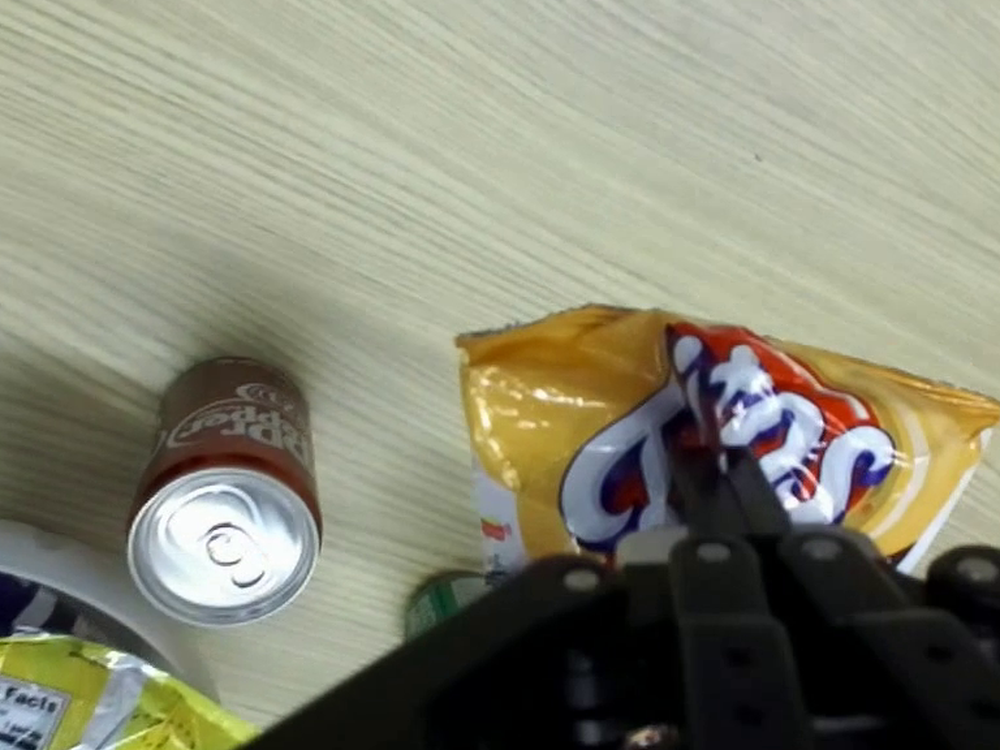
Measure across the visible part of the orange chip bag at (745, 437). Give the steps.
True size ≈ 9.6 cm
Edge pixels: (471, 441), (987, 435)
Apparent size = √((987 - 471)² + (441 - 435)²) = 516 px
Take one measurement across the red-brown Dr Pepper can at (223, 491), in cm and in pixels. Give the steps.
True size ≈ 5.4 cm
Edge pixels: (143, 472), (319, 515)
Apparent size = √((319 - 143)² + (515 - 472)²) = 181 px
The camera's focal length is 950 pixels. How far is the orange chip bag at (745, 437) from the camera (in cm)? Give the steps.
Distance = focal length × true size / apparent size = 950 × 9.6 / 516 = 17.7 cm
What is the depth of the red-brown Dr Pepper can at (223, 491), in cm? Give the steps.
Distance = focal length × true size / apparent size = 950 × 5.4 / 181 = 28.3 cm
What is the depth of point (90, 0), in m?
0.317
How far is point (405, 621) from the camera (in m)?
0.433
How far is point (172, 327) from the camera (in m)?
0.363
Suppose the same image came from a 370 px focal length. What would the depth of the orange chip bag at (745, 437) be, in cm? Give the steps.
Distance = focal length × true size / apparent size = 370 × 9.6 / 516 = 6.9 cm
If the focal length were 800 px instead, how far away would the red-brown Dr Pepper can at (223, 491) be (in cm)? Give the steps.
Distance = focal length × true size / apparent size = 800 × 5.4 / 181 = 23.9 cm
